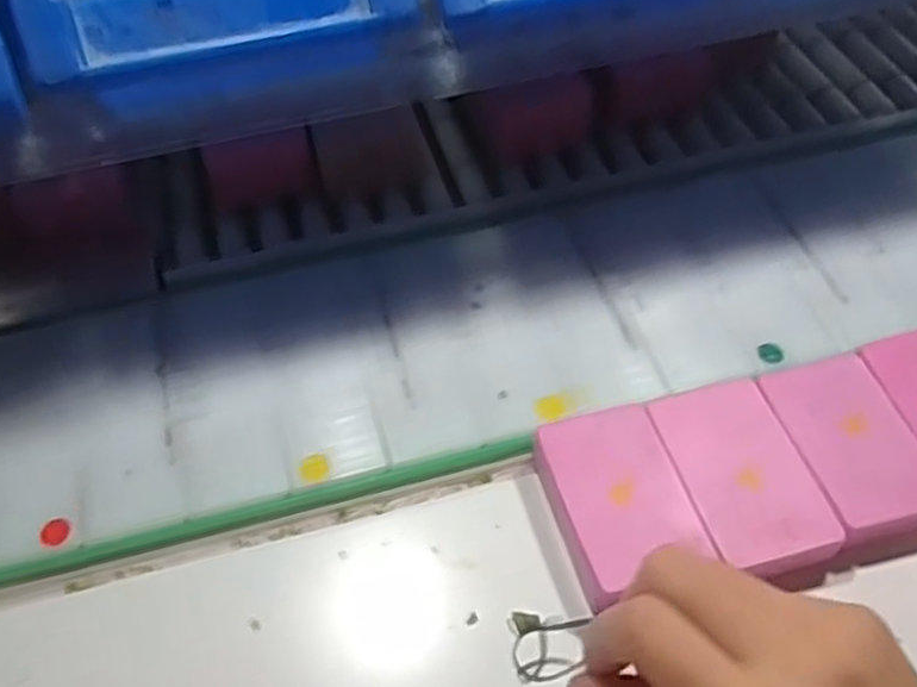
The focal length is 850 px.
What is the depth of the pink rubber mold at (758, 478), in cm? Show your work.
Opposite edges: (698, 389), (794, 569)
True size ≈ 7.4 cm
Apparent size = √((794 - 698)² + (569 - 389)²) = 204 px
Depth = focal length × true size / apparent size = 850 × 7.4 / 204 = 30.8 cm
